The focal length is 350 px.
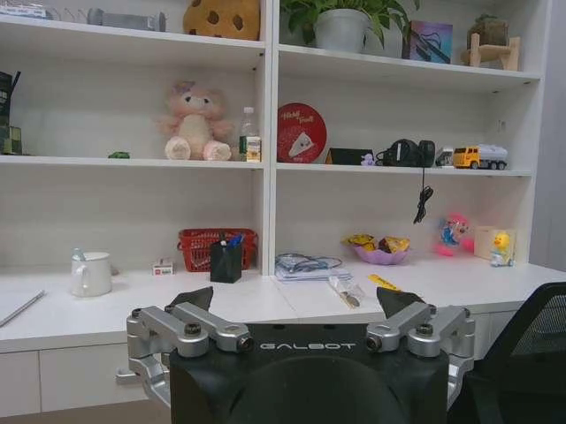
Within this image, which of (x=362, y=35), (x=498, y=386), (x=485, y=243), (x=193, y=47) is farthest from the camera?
(x=485, y=243)

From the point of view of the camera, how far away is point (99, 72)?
3.656 feet

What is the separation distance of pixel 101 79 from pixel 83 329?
82.7cm

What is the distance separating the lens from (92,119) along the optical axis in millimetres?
1125

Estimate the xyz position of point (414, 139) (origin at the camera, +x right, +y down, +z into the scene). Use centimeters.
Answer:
(54.9, -31.0, 139.9)

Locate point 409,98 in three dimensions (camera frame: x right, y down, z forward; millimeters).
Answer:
(518, -467, 1373)

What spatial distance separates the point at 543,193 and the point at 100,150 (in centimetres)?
179.2

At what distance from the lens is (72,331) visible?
65.8 cm

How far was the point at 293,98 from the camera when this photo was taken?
1.268 metres

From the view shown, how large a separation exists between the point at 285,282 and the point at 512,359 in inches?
23.84

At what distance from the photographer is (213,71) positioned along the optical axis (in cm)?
118.8

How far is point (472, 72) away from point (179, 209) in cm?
111.1

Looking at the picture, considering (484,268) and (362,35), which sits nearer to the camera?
(362,35)

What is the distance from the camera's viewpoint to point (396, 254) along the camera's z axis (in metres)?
1.203

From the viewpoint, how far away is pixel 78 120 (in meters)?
1.116

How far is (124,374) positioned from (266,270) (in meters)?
0.497

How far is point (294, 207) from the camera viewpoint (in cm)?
132.1

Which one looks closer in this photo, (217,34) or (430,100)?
(217,34)

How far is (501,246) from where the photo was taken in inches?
48.45

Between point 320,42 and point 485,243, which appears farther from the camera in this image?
point 485,243

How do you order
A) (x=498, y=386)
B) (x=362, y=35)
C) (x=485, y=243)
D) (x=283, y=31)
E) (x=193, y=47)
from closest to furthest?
(x=498, y=386)
(x=193, y=47)
(x=362, y=35)
(x=283, y=31)
(x=485, y=243)

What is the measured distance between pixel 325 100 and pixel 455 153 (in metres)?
0.535

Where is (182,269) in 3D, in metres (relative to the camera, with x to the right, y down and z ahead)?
(-0.312, 0.177, 1.121)
